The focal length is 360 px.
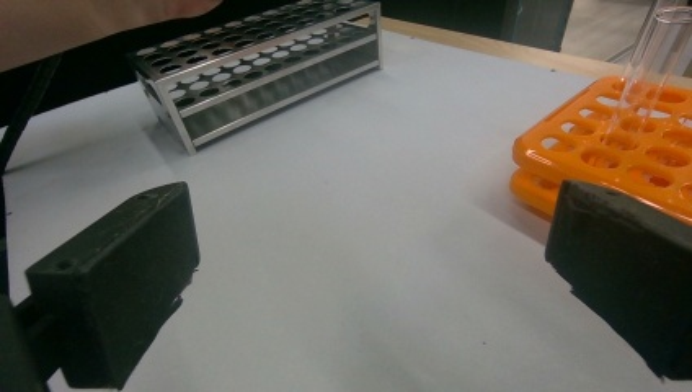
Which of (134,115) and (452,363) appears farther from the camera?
(134,115)

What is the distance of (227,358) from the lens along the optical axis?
0.18m

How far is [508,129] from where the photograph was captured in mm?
303

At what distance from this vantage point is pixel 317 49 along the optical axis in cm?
37.4

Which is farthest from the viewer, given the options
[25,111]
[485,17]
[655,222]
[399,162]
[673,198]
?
[485,17]

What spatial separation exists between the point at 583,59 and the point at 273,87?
38.1cm

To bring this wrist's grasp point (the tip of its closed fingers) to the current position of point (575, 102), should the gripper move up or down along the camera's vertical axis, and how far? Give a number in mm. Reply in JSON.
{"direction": "up", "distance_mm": 68}

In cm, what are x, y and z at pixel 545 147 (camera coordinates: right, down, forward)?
(11.4, -2.7, 20.1)

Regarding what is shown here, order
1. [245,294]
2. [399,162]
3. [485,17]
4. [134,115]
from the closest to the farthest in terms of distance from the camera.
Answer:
1. [245,294]
2. [399,162]
3. [134,115]
4. [485,17]

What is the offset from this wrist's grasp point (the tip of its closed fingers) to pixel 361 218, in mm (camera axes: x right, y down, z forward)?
(2, 9, 131)

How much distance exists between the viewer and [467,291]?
7.55 inches

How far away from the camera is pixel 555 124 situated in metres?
0.22

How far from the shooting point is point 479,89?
365 millimetres

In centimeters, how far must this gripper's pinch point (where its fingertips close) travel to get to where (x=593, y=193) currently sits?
5.8

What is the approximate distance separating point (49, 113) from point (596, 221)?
56.8 cm

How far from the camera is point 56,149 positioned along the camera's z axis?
1.202ft

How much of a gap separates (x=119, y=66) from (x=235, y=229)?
1.372ft

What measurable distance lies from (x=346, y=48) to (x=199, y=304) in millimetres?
296

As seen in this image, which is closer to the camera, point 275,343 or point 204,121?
point 275,343

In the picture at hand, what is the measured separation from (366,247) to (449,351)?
7.8 centimetres

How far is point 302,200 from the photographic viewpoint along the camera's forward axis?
0.866 feet

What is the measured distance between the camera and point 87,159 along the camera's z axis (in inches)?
13.55

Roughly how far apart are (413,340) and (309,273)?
72mm

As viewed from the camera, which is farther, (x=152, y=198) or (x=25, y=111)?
(x=25, y=111)

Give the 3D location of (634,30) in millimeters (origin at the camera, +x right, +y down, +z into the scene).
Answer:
(1775, -1018, 2168)

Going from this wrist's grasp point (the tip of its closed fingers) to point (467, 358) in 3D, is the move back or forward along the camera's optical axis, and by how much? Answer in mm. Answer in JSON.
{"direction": "forward", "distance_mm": 53}

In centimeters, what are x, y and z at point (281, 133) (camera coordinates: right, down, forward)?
(-6.1, -6.0, 34.0)
